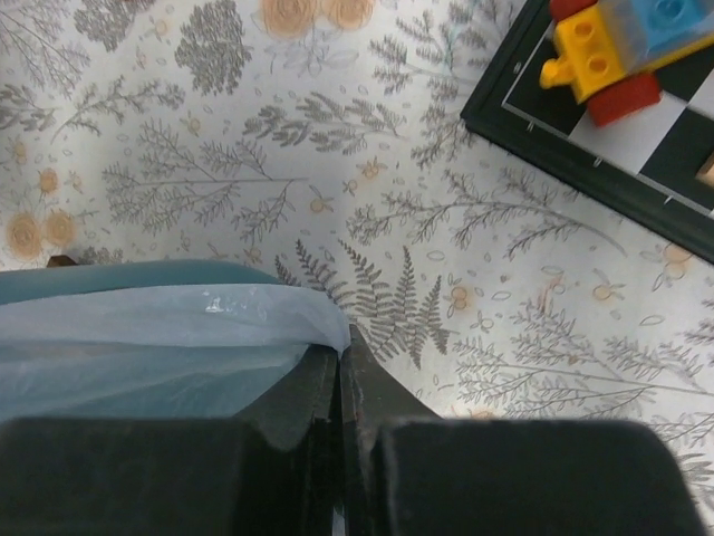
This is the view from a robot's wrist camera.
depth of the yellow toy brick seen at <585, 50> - 204 millimetres
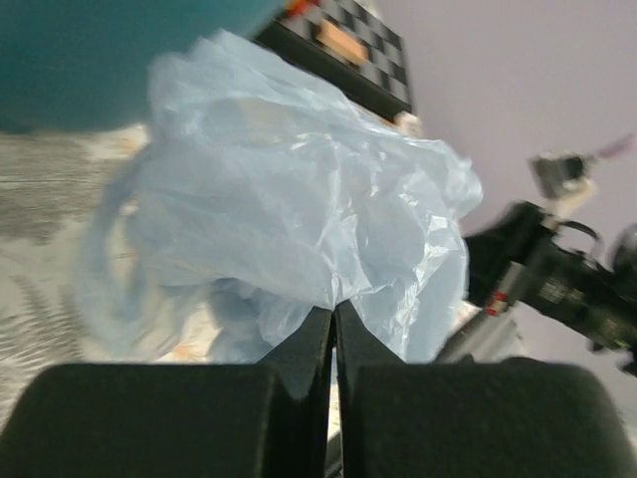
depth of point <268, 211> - 150 millimetres
